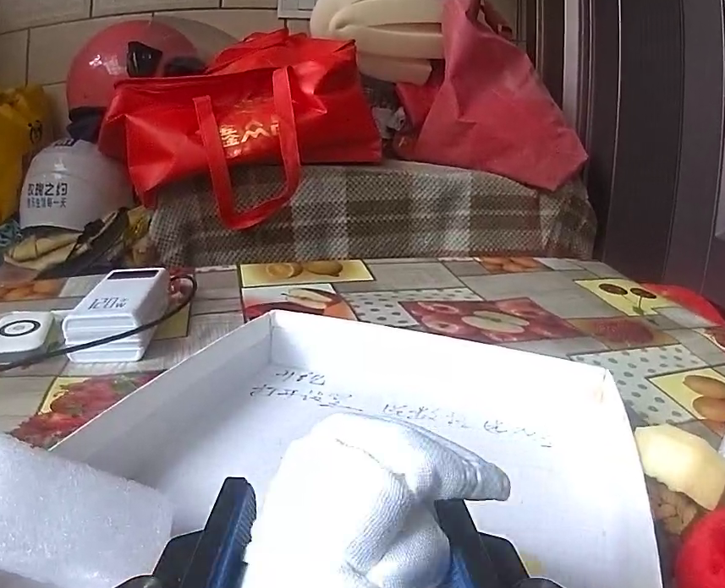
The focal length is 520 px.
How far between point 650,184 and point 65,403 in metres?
1.004

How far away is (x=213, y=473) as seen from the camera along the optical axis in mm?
257

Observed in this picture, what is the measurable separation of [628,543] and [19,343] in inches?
18.02

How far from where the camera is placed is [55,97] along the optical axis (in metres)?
0.908

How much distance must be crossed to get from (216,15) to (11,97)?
438 millimetres

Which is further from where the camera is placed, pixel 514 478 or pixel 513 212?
pixel 513 212

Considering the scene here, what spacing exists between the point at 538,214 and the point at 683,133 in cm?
40.6

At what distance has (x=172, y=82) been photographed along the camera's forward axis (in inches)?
27.66

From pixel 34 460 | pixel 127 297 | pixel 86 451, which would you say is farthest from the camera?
pixel 127 297

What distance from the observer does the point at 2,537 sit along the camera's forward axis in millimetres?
134

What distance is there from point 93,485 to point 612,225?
0.947 m

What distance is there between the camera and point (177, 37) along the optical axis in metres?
0.804

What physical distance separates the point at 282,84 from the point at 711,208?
0.787 metres

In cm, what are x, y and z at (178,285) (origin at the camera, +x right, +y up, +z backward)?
(-20.8, 1.3, -56.7)

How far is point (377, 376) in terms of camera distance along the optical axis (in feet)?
1.227

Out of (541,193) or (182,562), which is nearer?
(182,562)

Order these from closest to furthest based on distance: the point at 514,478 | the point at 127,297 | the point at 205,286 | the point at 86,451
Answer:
1. the point at 86,451
2. the point at 514,478
3. the point at 127,297
4. the point at 205,286

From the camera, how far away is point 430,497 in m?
0.096

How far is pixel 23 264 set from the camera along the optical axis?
2.333 feet

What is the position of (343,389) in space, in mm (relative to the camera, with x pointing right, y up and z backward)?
(-14, -66, -360)

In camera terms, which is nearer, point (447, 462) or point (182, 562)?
point (182, 562)

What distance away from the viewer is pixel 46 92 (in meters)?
0.893

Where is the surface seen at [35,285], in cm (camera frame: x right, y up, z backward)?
(-40.4, 2.3, -56.0)
